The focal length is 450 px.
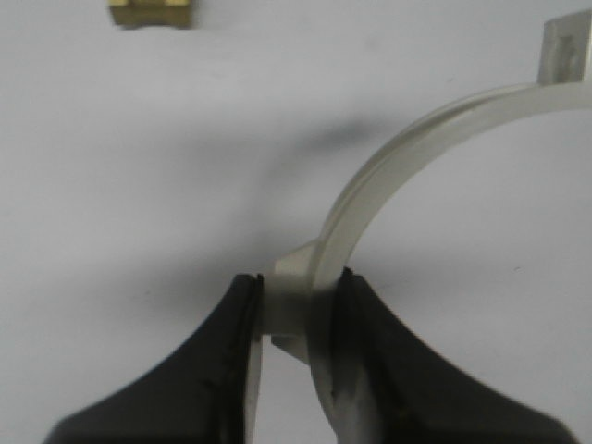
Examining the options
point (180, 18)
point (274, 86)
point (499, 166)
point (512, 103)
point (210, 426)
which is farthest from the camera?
point (499, 166)

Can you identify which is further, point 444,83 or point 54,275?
point 444,83

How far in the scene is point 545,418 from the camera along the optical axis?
0.062m

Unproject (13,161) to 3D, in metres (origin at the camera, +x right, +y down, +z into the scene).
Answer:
(-0.130, -0.018, 0.210)

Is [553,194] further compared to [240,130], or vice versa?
[553,194]

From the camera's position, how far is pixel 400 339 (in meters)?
0.087

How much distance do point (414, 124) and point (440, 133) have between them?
0.016m

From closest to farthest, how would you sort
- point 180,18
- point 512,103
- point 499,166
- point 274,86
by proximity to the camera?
point 512,103 < point 180,18 < point 274,86 < point 499,166

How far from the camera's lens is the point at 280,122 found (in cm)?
23.0

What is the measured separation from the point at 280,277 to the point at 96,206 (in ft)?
0.429

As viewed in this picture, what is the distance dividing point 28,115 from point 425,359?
207mm

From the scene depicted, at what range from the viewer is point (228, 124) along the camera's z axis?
22.5 cm

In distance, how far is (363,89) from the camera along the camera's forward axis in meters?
0.236

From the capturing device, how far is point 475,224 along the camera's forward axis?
0.248m

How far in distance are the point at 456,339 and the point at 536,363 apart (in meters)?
0.050

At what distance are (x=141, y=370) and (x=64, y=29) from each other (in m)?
0.166

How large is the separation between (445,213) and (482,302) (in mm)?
53

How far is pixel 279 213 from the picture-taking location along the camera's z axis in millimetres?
232

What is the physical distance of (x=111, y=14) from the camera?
0.200 m

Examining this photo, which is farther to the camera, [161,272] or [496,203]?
[496,203]

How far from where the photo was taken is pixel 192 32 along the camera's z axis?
0.220 m

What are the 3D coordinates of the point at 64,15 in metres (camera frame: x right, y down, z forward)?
(-0.107, -0.086, 0.210)

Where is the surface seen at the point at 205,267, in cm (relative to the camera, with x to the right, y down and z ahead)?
(-4.5, 3.3, 22.7)
